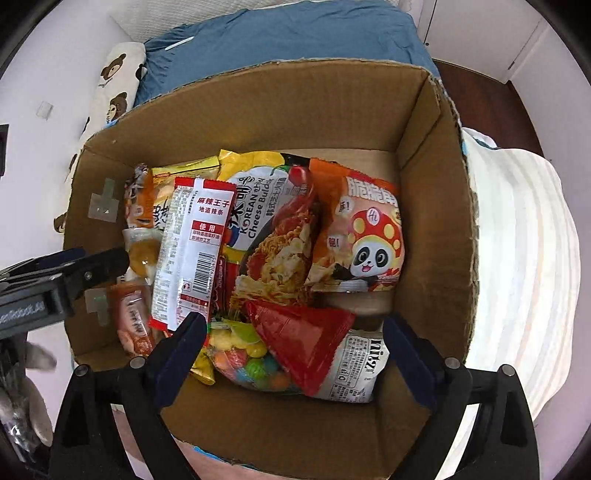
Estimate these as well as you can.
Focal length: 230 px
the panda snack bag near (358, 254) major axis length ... 0.085 meters
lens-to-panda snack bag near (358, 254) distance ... 0.136 meters
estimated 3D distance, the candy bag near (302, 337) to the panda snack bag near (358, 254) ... 0.061 meters
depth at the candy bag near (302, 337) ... 0.129 meters
